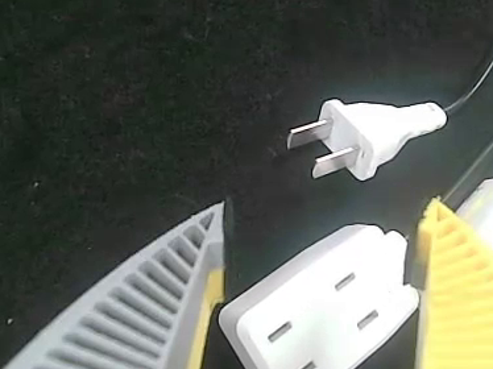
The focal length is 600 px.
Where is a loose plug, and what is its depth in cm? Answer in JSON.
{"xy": [363, 129], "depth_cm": 15.9}
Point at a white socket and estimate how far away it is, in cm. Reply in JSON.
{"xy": [319, 336], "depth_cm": 14.6}
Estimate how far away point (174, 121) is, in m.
0.158
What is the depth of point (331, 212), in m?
0.170
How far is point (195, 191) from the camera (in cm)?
15.8
